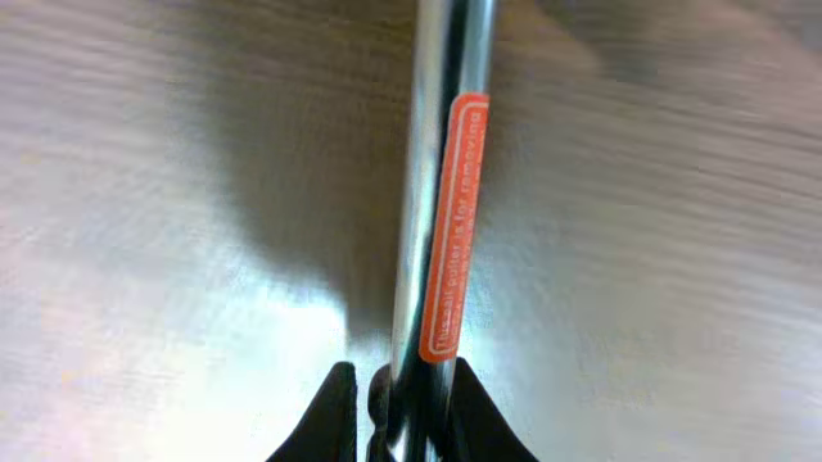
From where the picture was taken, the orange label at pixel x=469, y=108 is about 0.064 metres away.
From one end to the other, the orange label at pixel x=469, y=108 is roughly 0.044 metres.
